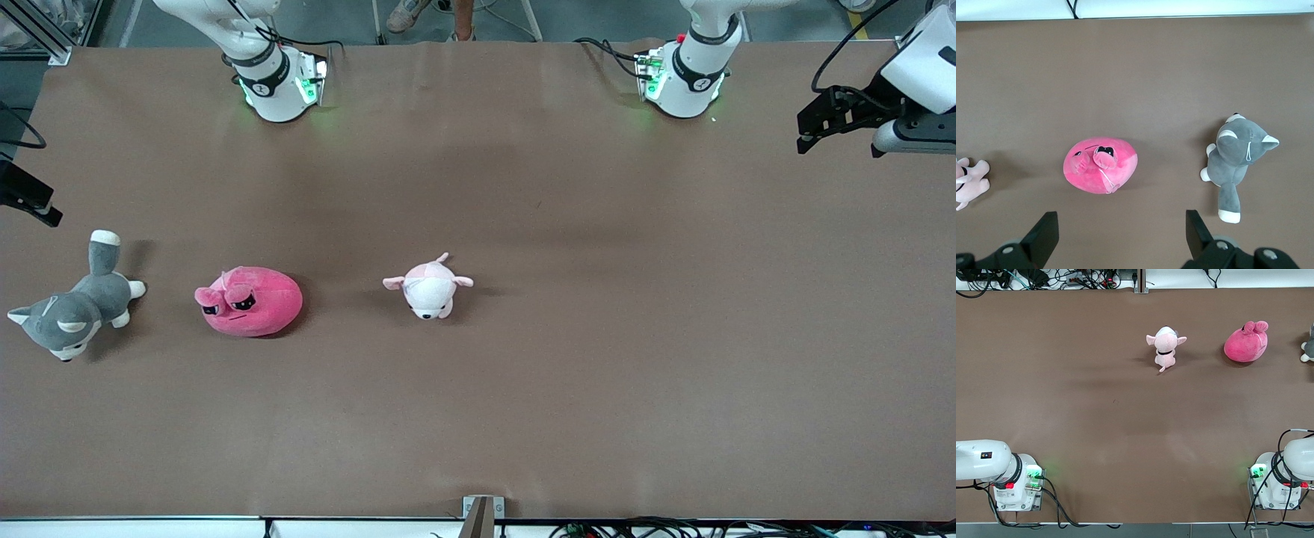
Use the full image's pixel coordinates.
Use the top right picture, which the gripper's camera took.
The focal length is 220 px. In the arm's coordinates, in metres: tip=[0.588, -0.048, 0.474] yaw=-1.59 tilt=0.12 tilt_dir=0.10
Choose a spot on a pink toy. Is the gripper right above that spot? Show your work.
Pink toy: at (1101, 166)
Where the gripper would land: (1133, 159)
Gap right in the picture ≈ -0.067 m
Gap up in the picture ≈ -0.003 m
Picture right, in the arm's axes = (cos(yaw), sin(yaw)) = (cos(-1.59), sin(-1.59)) = (-0.019, -1.000)
Picture up, in the arm's axes = (-sin(yaw), cos(yaw)) = (1.000, -0.019)
Move = gap right * picture right + gap up * picture up = -0.067 * (-0.019, -1.000) + (-0.003) * (1.000, -0.019) = (-0.002, 0.067) m
New position = tip + move = (0.588, -0.048) + (-0.002, 0.067) = (0.586, 0.019) m
Distance to move = sqrt((-0.002)^2 + 0.067^2) = 0.067 m
Lined up (within 0.02 m)? 0.067 >= 0.02, so no
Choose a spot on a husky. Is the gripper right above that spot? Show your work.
Husky: at (1236, 162)
Where the gripper would land: (1133, 159)
Gap right in the picture ≈ 0.249 m
Gap up in the picture ≈ -0.008 m
Picture right, in the arm's axes = (cos(yaw), sin(yaw)) = (cos(-1.59), sin(-1.59)) = (-0.019, -1.000)
Picture up, in the arm's axes = (-sin(yaw), cos(yaw)) = (1.000, -0.019)
Move = gap right * picture right + gap up * picture up = 0.249 * (-0.019, -1.000) + (-0.008) * (1.000, -0.019) = (-0.013, -0.249) m
New position = tip + move = (0.588, -0.048) + (-0.013, -0.249) = (0.575, -0.297) m
Distance to move = sqrt((-0.013)^2 + (-0.249)^2) = 0.249 m
Lined up (within 0.02 m)? 0.249 >= 0.02, so no
